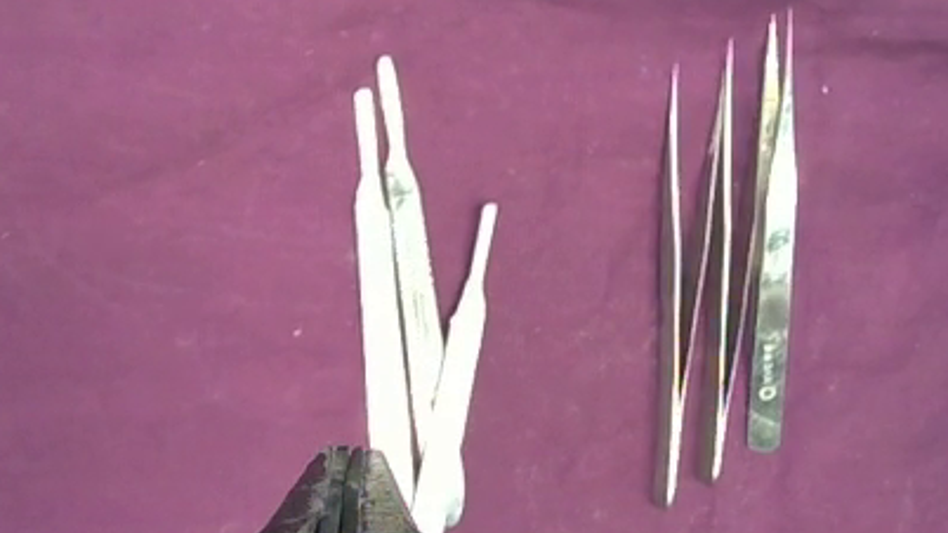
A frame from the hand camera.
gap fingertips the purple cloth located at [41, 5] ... 15.9 centimeters
